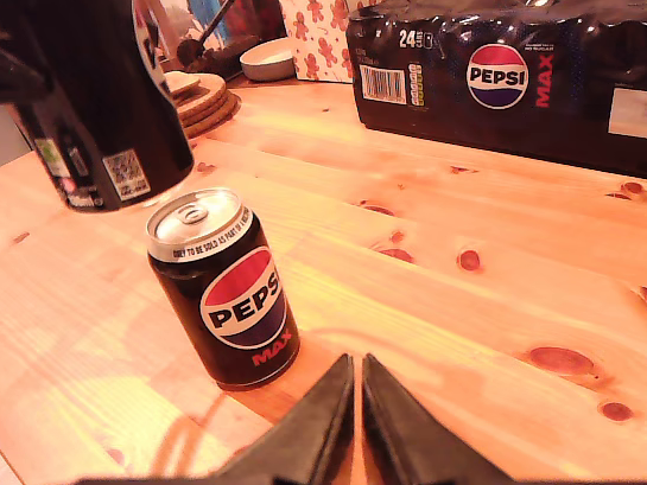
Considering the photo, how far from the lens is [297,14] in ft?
2.46

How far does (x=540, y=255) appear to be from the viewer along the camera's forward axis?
1.251ft

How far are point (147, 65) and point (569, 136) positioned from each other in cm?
35.7

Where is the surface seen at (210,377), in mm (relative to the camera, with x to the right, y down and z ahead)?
(-75, 90, 359)

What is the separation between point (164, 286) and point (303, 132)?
1.299 ft

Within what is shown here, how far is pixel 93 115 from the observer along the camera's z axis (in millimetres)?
224

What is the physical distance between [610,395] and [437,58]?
34.6cm

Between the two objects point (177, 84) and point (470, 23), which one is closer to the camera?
point (470, 23)

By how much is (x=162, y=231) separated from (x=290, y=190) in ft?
0.85

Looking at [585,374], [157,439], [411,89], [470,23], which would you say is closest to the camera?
[585,374]

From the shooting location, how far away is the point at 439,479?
2.98 inches

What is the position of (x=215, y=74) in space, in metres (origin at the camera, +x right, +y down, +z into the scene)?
(-0.173, -0.270, 0.883)

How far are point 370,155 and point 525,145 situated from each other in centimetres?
15.7

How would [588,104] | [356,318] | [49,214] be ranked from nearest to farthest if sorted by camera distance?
1. [356,318]
2. [588,104]
3. [49,214]

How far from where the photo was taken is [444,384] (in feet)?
1.02

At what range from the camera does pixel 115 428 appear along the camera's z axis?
0.34 m

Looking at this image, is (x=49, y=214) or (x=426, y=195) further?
(x=49, y=214)

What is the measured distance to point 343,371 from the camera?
11.7 centimetres

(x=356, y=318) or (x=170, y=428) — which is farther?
(x=356, y=318)

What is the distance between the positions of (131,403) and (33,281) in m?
0.22

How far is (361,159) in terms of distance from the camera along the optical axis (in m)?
0.57

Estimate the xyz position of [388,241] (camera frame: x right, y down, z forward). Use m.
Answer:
(0.054, -0.001, 0.438)

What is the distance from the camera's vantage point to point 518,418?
0.28 metres
